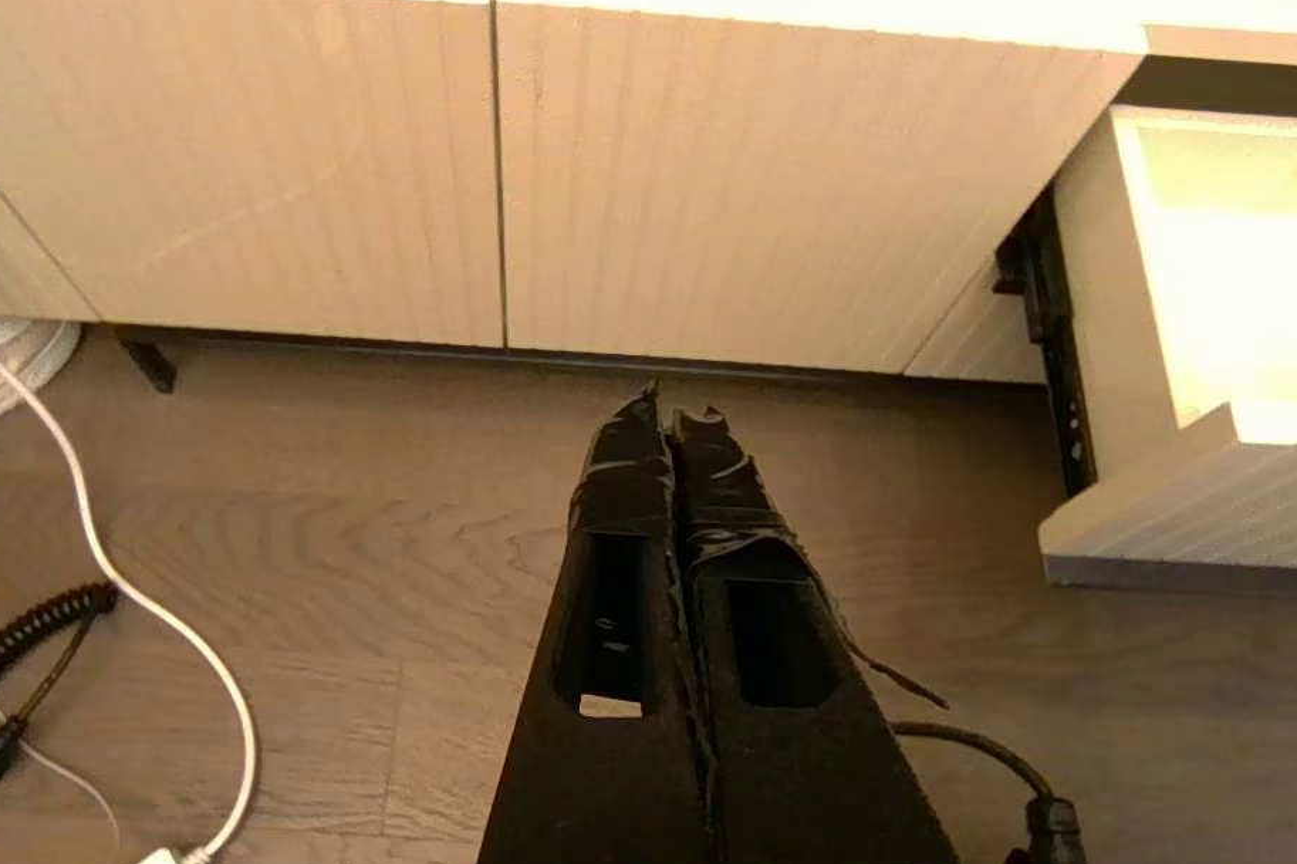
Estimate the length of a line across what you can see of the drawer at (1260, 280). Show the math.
Physical span ~ 23.4 cm
Endpoints: (1260, 117), (1260, 566)
Span in pixels = 566 - 117 = 449 px
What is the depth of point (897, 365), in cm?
70.1
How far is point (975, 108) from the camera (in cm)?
45.6
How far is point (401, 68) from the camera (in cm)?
44.8
